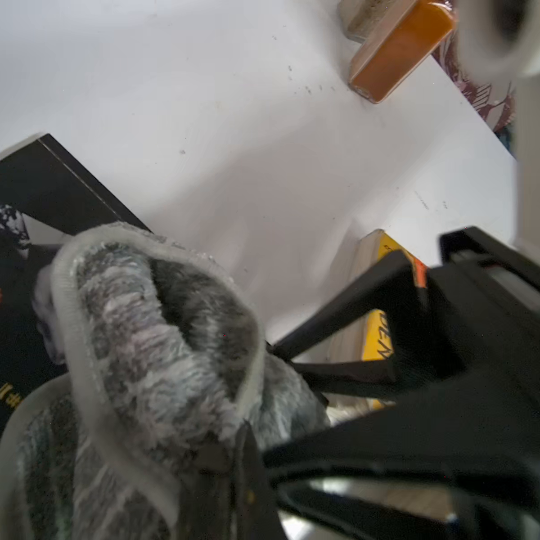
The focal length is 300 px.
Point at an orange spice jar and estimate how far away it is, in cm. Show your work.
Location: (419, 23)
Edges: (379, 23), (419, 63)
Span in the image = sqrt((419 - 379)^2 + (63 - 23)^2) = 57 px
True span ≈ 5.0 cm
Depth = focal length * true span / span in the image = 300 * 5.0 / 57 = 26.3 cm
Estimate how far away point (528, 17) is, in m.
0.066
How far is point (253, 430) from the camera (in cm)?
9.6
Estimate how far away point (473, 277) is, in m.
0.096
